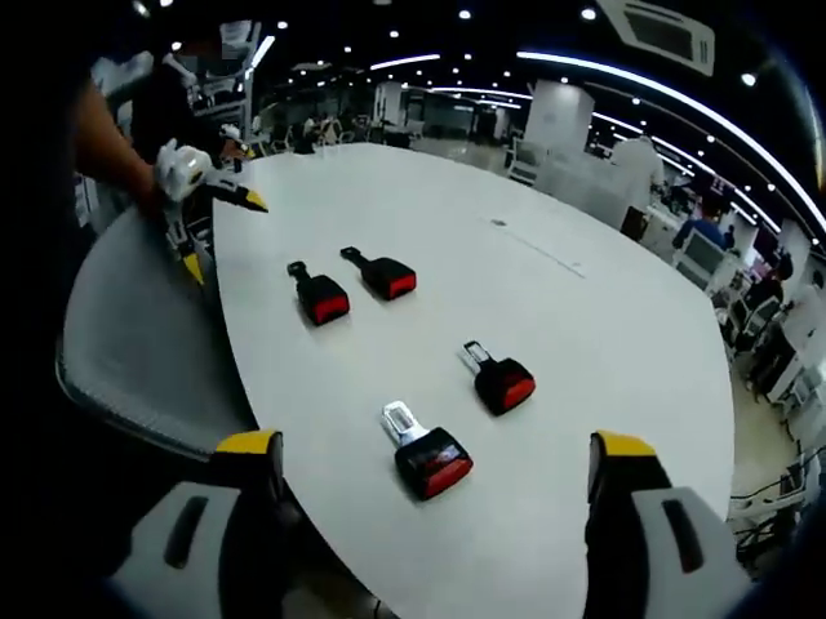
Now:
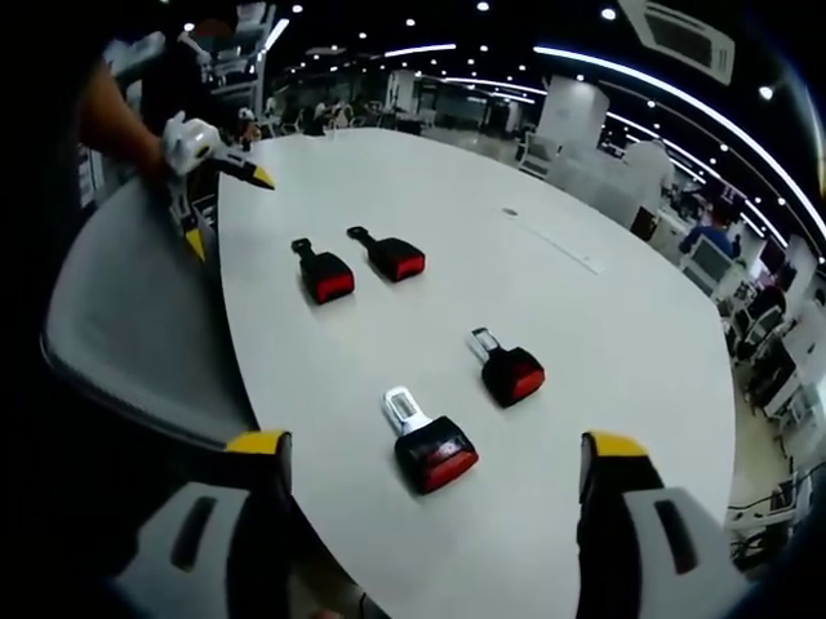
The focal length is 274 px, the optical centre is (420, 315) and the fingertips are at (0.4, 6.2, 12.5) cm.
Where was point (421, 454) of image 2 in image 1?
[419, 463]
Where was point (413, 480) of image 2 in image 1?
[413, 488]
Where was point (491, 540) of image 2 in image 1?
[491, 543]
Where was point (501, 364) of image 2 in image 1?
[492, 374]
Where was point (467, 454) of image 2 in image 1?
[462, 462]
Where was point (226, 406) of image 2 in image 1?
[233, 424]
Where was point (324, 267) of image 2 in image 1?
[320, 290]
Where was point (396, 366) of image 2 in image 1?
[393, 382]
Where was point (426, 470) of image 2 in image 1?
[424, 477]
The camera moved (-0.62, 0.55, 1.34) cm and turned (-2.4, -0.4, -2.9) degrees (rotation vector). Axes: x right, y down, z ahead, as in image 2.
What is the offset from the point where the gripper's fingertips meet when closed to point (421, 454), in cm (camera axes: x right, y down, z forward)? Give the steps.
In image 1: (419, 463)
Lens distortion: small
Corrected for the turn = (419, 463) rotated by (2.4, 0.4, 2.9) degrees = (414, 448)
Disparity in x = 414 − 421 = -7 px, too small to triangulate
Estimated depth ≈ 17.0 cm
Right of the camera ≈ 0.0 cm
Down from the camera ≈ 9.5 cm
From the fingertips = (right, down, depth) − fingertips = (0.0, 9.5, 17.0) − (0.4, 6.2, 12.5) = (-0.4, 3.3, 4.5) cm
If I closed now, would that point be between the fingertips? no
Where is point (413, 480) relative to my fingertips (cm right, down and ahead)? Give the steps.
In image 1: (413, 488)
Lens distortion: too large to triangulate
Estimated depth ≈ 17.4 cm
Right of the camera ≈ -0.5 cm
Down from the camera ≈ 12.1 cm
From the fingertips = (right, down, depth) − fingertips = (-0.5, 12.1, 17.4) − (0.4, 6.2, 12.5) = (-0.9, 5.9, 4.9) cm
If I closed now, would that point be between the fingertips? no
